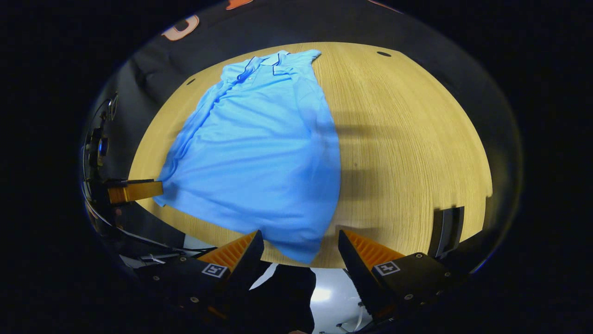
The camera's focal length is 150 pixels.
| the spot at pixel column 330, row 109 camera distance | 19.9 cm |
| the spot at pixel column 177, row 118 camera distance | 29.3 cm |
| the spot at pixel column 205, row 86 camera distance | 33.8 cm |
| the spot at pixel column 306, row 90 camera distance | 21.5 cm |
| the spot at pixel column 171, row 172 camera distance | 20.9 cm |
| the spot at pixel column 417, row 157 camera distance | 14.7 cm |
